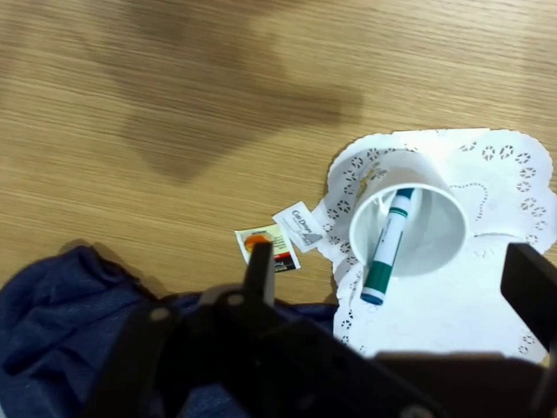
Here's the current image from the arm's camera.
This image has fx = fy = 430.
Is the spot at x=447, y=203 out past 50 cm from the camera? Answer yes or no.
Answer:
no
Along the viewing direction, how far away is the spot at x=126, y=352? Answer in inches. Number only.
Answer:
3.8
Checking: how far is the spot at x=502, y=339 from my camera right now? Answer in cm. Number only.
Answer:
49.6
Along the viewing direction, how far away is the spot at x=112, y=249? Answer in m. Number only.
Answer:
0.512
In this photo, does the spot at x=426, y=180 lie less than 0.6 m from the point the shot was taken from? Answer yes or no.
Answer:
yes
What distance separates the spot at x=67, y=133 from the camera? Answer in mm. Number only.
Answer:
440
